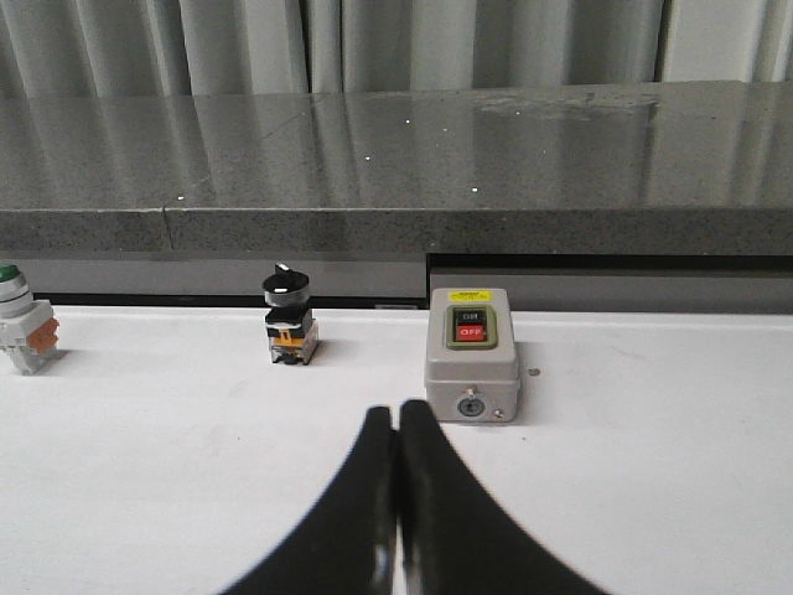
To keep the green-capped white push-button switch at pixel column 21, row 317 in the shot while discarding one half, right or left, which half goes? -> right
If a cloth were dragged sideways across the view toward the left, which would be the final one it met, the green-capped white push-button switch at pixel column 21, row 317 or the black-knobbed switch at pixel column 290, row 322? -> the green-capped white push-button switch
